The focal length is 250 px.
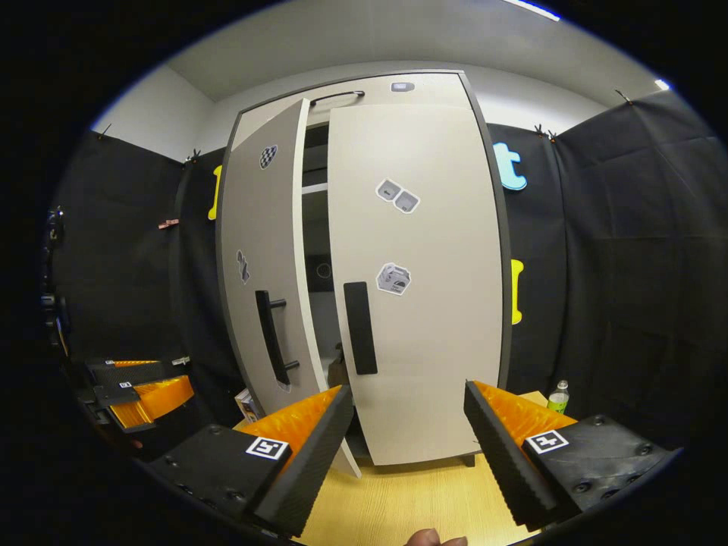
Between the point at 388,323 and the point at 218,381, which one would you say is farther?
the point at 218,381

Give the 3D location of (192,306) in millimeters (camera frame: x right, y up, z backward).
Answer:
(-785, -162, -896)

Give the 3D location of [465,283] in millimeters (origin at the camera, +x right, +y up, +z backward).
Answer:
(153, -19, -345)

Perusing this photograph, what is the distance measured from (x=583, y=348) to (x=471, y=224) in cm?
104.5

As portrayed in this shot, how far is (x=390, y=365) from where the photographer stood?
1.168ft

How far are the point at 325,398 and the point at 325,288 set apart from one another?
0.61 metres

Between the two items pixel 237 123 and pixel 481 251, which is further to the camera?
pixel 237 123

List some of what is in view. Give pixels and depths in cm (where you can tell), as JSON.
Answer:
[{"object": "shoe cabinet", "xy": [368, 83]}, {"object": "green bottle", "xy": [559, 396], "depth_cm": 44.8}]

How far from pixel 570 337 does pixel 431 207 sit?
44.46 inches

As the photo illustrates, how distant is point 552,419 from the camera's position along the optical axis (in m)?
0.06

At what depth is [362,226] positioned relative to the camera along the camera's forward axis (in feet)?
1.14

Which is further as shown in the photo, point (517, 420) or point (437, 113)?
point (437, 113)

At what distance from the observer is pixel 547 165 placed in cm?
87.2

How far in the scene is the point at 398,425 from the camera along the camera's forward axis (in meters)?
0.36

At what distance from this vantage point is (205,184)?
912 millimetres

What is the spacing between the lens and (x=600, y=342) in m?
0.63

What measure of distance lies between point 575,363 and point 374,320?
115.3 centimetres

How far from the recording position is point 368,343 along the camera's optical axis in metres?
0.35
